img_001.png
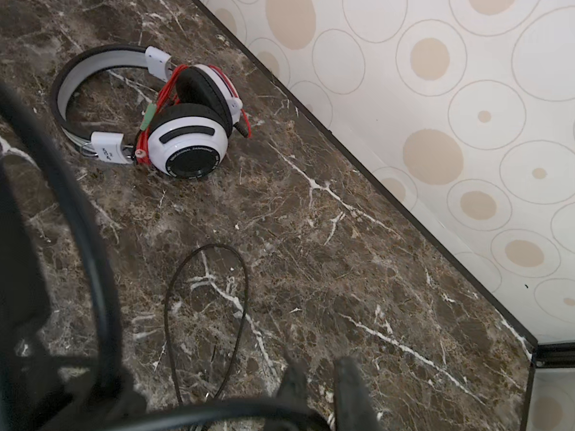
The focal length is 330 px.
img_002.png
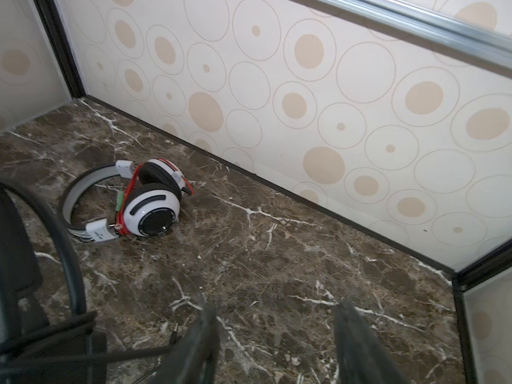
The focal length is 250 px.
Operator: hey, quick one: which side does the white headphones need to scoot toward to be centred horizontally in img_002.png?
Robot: right
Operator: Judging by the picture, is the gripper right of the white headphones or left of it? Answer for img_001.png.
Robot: right
